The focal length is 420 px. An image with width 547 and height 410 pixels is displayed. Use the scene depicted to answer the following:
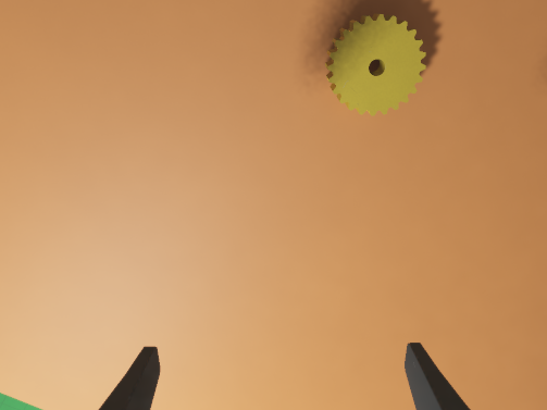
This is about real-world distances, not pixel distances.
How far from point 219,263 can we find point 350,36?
13.1 cm

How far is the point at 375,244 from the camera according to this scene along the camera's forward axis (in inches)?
8.61

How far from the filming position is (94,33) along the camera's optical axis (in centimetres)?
17.3

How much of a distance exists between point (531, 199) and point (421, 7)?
113mm

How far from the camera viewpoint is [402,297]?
23.5 cm

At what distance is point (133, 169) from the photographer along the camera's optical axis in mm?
201

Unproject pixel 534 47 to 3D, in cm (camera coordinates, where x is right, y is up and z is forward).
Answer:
(11.3, 6.8, 17.3)

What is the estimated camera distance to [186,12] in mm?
169

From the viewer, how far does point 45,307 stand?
0.784 ft

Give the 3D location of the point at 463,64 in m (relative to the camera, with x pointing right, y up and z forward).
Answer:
(0.084, 0.062, 0.177)

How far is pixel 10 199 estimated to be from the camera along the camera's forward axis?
0.685 ft

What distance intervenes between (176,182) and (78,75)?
0.062 metres

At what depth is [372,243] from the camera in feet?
0.717

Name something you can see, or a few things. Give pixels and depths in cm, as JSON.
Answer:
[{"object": "gear", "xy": [389, 71], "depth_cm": 16.9}]

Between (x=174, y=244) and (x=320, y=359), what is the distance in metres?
0.115
